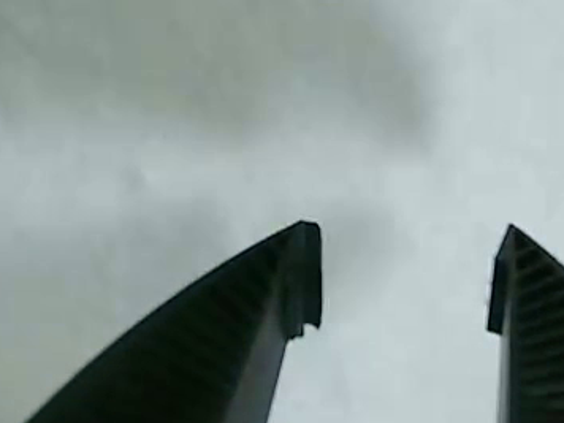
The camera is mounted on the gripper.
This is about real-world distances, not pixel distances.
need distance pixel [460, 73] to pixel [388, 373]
~6.9 cm
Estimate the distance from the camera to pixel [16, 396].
Maybe 16.9 cm.
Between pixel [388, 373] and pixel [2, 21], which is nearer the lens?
The nearer one is pixel [2, 21].
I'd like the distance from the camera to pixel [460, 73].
Around 13.8 cm.
